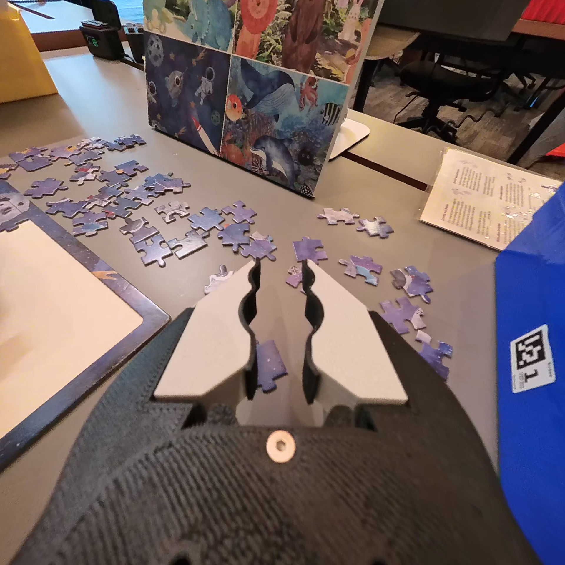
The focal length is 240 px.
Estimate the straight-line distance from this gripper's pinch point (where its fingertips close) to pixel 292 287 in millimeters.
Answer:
66

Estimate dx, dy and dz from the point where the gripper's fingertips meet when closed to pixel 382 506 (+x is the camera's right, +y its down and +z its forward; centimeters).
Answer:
(1.8, 5.4, -11.1)

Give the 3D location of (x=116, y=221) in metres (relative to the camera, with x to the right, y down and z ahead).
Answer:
(-0.176, -0.065, 0.252)

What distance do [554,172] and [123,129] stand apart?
2.72 metres

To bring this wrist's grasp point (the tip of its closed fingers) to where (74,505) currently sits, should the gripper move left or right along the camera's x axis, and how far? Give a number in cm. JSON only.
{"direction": "left", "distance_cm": 3.9}

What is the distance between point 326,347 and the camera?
77 mm

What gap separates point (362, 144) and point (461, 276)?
272mm

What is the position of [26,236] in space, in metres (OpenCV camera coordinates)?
(-0.250, -0.045, 0.231)

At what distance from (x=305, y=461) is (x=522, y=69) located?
68.62 inches

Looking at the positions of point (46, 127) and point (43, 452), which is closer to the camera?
point (43, 452)

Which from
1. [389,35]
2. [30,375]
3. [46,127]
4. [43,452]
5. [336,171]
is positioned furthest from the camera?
[46,127]

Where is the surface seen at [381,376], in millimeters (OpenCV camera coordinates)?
(29, 27, 68)

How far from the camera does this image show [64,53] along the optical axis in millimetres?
578

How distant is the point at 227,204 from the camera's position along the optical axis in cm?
27.9

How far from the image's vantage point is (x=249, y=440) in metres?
0.05

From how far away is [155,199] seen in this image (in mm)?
278

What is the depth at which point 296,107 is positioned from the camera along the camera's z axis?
25.9 centimetres

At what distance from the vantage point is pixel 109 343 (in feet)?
0.58

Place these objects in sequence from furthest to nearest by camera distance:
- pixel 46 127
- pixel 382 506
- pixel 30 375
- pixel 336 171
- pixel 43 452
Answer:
pixel 46 127, pixel 336 171, pixel 30 375, pixel 43 452, pixel 382 506

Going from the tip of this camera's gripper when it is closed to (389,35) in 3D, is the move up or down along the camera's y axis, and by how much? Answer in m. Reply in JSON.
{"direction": "up", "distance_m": 0.222}

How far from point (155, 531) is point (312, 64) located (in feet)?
1.08

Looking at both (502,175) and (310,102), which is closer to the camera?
(310,102)

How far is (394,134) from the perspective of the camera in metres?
0.42

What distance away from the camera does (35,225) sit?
241 millimetres

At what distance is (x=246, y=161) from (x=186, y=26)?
16.5 centimetres

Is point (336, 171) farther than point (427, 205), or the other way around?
point (336, 171)

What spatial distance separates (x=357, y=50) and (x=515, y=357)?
0.28m
